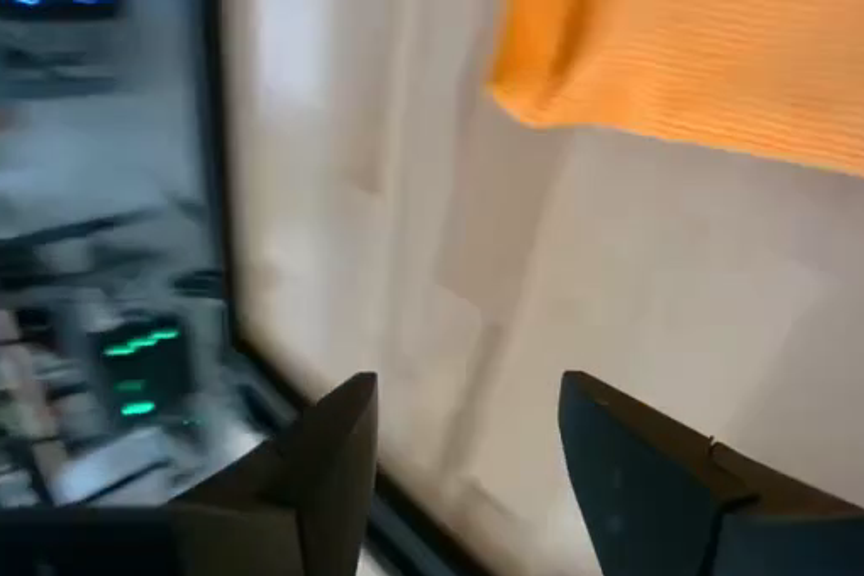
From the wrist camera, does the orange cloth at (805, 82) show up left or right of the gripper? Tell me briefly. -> Right, I think.
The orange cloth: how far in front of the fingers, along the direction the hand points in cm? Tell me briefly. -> 5.8 centimeters ahead.
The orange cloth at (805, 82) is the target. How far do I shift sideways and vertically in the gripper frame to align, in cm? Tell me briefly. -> Go 9.2 centimeters right and 6.3 centimeters up.
